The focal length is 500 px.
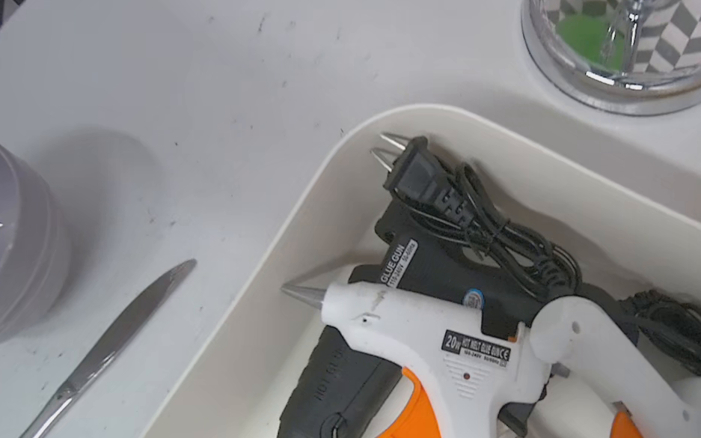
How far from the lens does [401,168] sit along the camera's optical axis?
0.234 meters

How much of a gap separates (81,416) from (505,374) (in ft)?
0.784

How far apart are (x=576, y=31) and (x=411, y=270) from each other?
0.195m

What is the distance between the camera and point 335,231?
0.260 metres

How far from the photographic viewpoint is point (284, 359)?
0.275 m

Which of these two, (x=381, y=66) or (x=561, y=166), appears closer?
(x=561, y=166)

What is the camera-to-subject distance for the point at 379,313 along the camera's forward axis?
20.5 cm

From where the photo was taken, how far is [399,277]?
229mm

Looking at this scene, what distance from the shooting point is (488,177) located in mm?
244

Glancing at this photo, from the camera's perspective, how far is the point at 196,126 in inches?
14.00

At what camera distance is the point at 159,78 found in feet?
1.241

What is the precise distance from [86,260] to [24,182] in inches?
2.27

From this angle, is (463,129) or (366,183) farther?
(366,183)

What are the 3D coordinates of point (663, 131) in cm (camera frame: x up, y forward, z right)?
(5.0, 29.3, 19.4)

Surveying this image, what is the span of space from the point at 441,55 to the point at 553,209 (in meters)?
0.151

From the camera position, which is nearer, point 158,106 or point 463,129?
point 463,129

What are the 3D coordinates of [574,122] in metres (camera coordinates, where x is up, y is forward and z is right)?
(0.056, 0.306, 0.142)

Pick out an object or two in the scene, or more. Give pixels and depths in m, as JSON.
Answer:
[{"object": "black glue gun", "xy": [335, 409], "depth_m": 0.227}, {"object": "storage box", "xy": [212, 409], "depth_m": 0.238}]
